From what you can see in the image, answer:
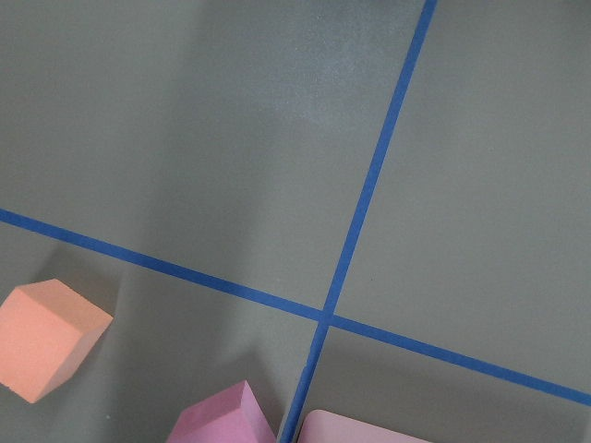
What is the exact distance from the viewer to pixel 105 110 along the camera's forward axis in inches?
14.26

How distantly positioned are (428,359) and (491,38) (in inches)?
11.38

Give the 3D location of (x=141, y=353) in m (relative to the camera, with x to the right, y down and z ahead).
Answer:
(-0.131, 0.114, 0.363)

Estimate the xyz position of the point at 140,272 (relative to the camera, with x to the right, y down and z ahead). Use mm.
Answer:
(-132, 45, 363)

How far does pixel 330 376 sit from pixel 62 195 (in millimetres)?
276

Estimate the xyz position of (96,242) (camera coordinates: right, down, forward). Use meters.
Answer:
(-0.169, 0.019, 0.361)

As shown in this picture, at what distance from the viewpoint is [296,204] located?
0.369m

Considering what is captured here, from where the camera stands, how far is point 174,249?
0.364 metres

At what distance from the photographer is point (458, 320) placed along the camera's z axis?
37.4 cm

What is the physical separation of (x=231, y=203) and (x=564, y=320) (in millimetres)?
313

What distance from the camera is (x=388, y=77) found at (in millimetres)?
372

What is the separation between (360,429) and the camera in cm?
34.8

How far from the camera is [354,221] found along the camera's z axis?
37.1 cm

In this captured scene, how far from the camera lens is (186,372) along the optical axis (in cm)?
36.4

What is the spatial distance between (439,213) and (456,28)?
165mm

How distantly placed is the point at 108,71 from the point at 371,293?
29.6cm

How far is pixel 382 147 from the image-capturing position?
1.221 ft

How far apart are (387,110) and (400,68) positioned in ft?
0.126
